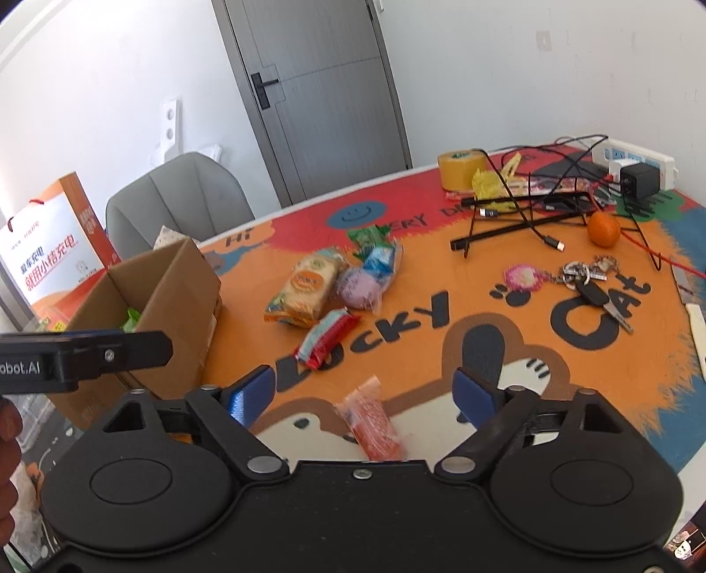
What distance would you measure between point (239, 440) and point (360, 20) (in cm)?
213.5

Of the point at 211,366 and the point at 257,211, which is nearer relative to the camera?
the point at 211,366

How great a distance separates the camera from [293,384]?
0.275 meters

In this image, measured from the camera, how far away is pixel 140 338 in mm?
130

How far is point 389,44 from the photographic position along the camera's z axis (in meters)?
1.495

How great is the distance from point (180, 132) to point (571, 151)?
1.941 meters

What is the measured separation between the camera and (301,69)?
1569mm

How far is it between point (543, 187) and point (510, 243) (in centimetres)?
15.6

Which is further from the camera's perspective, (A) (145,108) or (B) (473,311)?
(A) (145,108)

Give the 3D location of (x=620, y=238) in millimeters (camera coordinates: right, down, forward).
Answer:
(317, -65, 311)

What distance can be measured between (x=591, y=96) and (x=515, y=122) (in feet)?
1.145

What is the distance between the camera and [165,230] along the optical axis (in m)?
0.887

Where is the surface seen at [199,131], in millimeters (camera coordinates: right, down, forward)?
(-971, -948, 1620)

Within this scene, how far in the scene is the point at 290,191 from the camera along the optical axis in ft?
6.512

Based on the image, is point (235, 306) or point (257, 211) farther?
point (257, 211)

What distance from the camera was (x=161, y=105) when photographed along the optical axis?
1451 mm

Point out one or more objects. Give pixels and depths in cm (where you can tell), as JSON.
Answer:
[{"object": "tape roll", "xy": [461, 170], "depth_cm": 46.7}, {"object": "black wire stand", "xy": [500, 233]}, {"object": "small red packet", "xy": [373, 423], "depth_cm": 20.6}, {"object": "cardboard box", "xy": [177, 282], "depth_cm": 28.6}, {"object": "power strip", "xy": [664, 166]}, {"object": "orange paper bag", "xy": [49, 260]}]

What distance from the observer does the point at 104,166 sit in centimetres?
151.4
